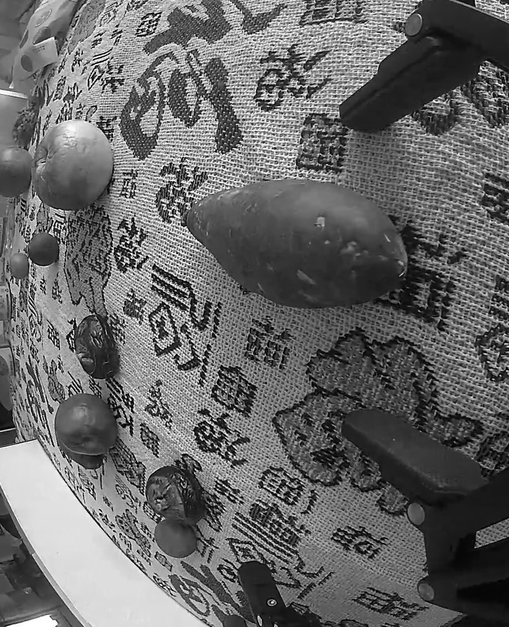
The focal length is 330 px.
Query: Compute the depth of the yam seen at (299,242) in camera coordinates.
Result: roughly 8.5 cm
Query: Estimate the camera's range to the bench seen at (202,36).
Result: roughly 14.0 cm
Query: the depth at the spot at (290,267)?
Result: roughly 8.9 cm
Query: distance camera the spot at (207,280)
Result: roughly 15.7 cm
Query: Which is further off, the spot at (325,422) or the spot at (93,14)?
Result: the spot at (93,14)
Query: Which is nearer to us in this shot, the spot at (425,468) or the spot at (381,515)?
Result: the spot at (425,468)
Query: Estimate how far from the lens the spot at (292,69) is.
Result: roughly 11.4 cm
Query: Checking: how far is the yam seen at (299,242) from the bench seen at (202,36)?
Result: roughly 15.8 cm
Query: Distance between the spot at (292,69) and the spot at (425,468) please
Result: roughly 15.4 cm
